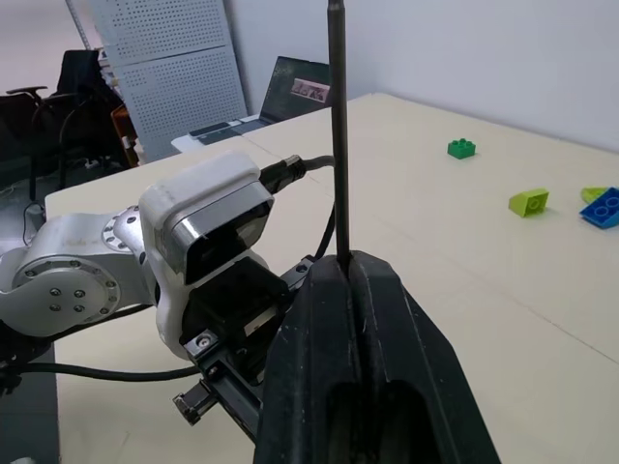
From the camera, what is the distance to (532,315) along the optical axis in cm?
33.7

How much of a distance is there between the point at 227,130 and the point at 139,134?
0.429 meters

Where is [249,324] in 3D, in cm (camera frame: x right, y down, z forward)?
(-2.4, 3.9, 16.5)

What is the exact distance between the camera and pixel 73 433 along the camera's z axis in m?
0.292

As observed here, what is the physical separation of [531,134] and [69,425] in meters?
0.740

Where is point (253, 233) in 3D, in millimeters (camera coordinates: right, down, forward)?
(-22, 0, 171)

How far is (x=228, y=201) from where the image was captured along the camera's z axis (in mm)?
141

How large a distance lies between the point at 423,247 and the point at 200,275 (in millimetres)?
322

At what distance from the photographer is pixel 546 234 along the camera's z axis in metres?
0.426

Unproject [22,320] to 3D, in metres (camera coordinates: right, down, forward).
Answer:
(-0.158, 0.048, 0.212)

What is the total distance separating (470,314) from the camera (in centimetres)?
34.6

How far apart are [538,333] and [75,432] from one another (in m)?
0.383

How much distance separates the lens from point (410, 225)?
0.466 meters

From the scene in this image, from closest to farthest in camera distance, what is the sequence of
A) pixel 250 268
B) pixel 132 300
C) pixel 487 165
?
pixel 250 268 → pixel 132 300 → pixel 487 165

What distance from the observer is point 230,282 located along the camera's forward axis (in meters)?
0.175

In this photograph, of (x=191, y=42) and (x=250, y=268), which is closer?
(x=250, y=268)

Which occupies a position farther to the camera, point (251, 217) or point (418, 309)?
point (251, 217)

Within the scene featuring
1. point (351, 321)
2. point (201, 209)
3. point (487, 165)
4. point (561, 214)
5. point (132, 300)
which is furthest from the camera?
point (487, 165)

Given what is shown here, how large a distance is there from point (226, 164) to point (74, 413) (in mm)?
281

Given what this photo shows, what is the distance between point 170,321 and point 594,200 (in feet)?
1.609

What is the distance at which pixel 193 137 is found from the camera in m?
1.159

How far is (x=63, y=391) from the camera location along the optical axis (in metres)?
0.323

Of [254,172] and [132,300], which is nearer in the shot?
[254,172]
